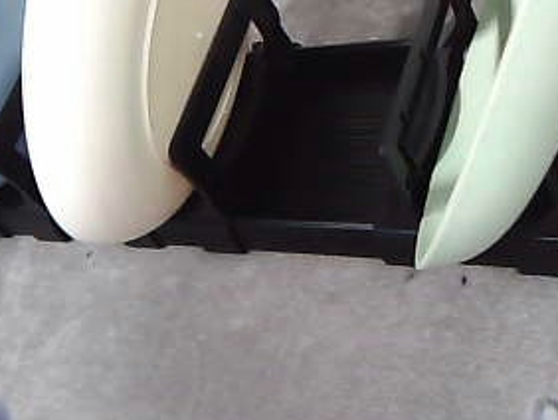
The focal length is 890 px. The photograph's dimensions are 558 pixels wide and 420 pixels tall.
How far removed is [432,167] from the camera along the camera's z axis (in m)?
0.39

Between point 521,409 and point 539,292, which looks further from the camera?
point 539,292

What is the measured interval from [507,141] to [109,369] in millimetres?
265

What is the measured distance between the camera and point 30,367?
463mm

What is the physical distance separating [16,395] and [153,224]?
0.14m

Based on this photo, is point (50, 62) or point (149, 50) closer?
point (50, 62)

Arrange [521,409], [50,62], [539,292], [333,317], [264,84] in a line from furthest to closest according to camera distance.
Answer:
[264,84] → [333,317] → [539,292] → [521,409] → [50,62]

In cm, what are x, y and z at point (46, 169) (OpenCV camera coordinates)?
(-8.5, -1.5, 32.8)

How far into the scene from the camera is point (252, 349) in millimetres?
404

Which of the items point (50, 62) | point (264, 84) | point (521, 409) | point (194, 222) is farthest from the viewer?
point (264, 84)

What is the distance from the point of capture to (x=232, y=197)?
1.408 feet

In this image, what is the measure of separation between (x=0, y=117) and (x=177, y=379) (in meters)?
0.16

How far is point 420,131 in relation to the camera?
373 millimetres

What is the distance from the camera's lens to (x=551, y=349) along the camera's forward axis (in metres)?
0.34

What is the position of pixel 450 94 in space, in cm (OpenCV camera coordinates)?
(7.6, -5.1, 39.8)

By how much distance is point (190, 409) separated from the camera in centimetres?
40.2

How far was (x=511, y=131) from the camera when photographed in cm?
23.4

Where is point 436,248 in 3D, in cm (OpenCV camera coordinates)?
(4.8, 1.2, 27.4)

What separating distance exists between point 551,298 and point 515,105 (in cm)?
14.2

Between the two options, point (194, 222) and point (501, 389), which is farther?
point (194, 222)

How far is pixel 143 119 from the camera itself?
348mm

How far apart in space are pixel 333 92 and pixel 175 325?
5.65 inches
